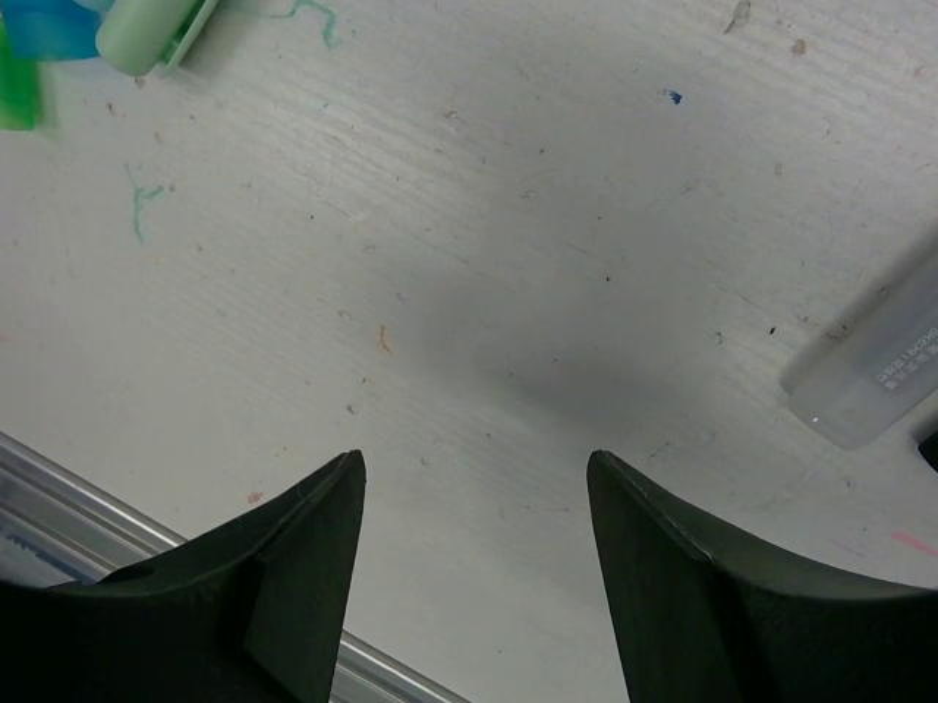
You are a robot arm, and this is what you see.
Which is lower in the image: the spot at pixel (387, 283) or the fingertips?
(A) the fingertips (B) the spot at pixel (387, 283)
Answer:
A
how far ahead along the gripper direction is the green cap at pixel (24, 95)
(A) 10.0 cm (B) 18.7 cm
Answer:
A
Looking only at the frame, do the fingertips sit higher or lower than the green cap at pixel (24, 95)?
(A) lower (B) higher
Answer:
A
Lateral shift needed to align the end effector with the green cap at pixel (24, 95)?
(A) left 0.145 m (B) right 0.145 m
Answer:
A
